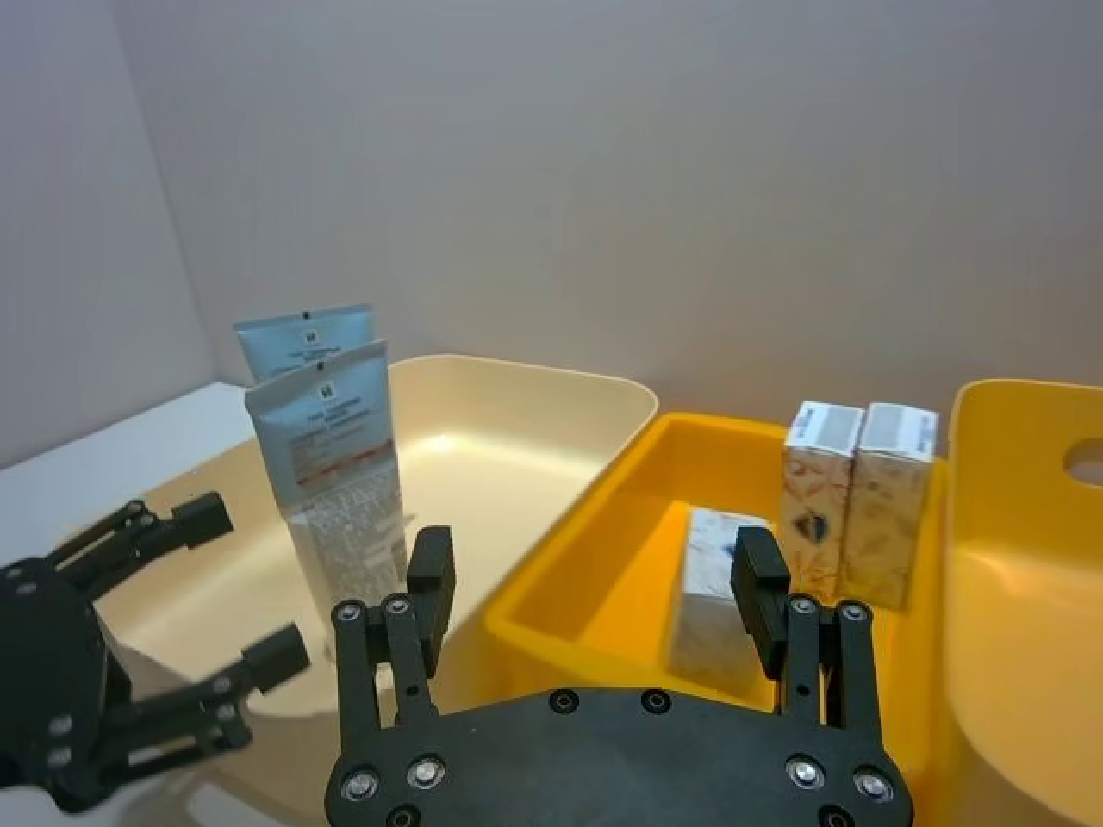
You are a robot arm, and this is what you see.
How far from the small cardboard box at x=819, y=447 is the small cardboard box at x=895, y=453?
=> 3.7 cm
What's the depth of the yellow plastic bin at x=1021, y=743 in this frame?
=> 30.9 cm
